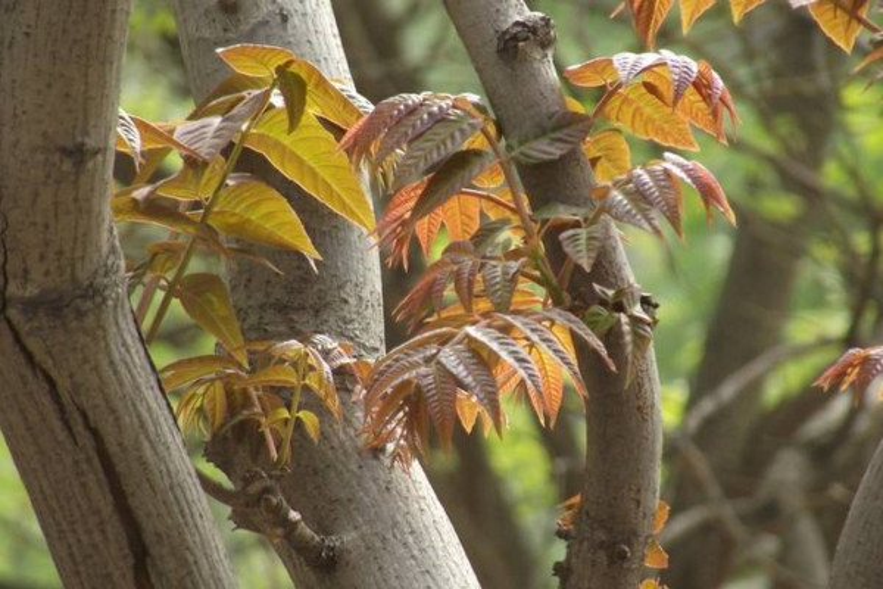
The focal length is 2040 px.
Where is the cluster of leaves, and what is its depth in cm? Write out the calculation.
Pixel: (236, 226)
Endpoints: (233, 423), (247, 46)
Size in pixels = √((247 − 233)² + (423 − 46)²) = 377 px
True size ≈ 18.7 cm
Depth = focal length × true size / size in pixels = 2040 × 18.7 / 377 = 101.2 cm
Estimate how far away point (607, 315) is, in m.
0.924
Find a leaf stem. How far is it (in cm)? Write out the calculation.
Pixel: (206, 218)
Endpoints: (147, 342), (274, 80)
Size in pixels = √((274 − 147)² + (342 − 80)²) = 291 px
True size ≈ 14.1 cm
Depth = focal length × true size / size in pixels = 2040 × 14.1 / 291 = 98.8 cm
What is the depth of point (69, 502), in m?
0.892
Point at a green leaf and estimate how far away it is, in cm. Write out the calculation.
Pixel: (312, 164)
Endpoints: (261, 118), (373, 218)
Size in pixels = √((373 − 261)² + (218 − 118)²) = 150 px
True size ≈ 7.4 cm
Depth = focal length × true size / size in pixels = 2040 × 7.4 / 150 = 100.6 cm
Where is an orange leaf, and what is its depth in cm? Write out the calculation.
Pixel: (649, 118)
Endpoints: (611, 97), (698, 145)
Size in pixels = √((698 − 611)² + (145 − 97)²) = 99 px
True size ≈ 5.0 cm
Depth = focal length × true size / size in pixels = 2040 × 5.0 / 99 = 103.0 cm
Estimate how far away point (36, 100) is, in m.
0.844
